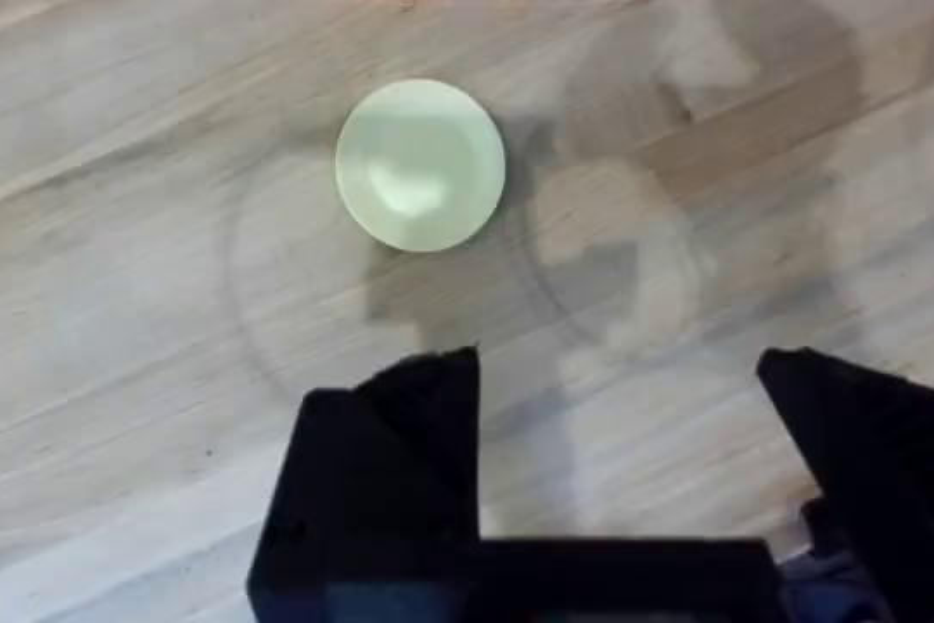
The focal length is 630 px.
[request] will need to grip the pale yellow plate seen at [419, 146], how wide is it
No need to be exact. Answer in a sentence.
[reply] From the image, the width of the pale yellow plate seen at [419, 146] is estimated at 5 inches.
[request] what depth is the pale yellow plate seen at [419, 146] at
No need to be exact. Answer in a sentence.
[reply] The pale yellow plate seen at [419, 146] has a depth from the camera of 17 inches.
